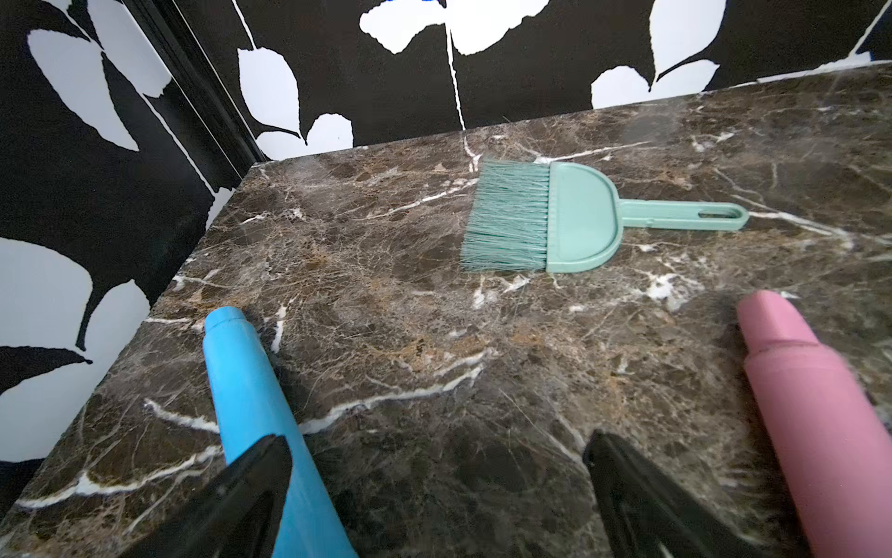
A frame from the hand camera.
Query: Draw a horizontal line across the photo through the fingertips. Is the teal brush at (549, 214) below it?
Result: no
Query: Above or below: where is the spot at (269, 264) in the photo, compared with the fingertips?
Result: above
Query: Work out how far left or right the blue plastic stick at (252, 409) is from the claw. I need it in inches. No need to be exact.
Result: left by 4
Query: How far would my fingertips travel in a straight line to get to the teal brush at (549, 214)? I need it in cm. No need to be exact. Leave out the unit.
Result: 20
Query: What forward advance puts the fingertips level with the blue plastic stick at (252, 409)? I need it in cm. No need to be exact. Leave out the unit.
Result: 5
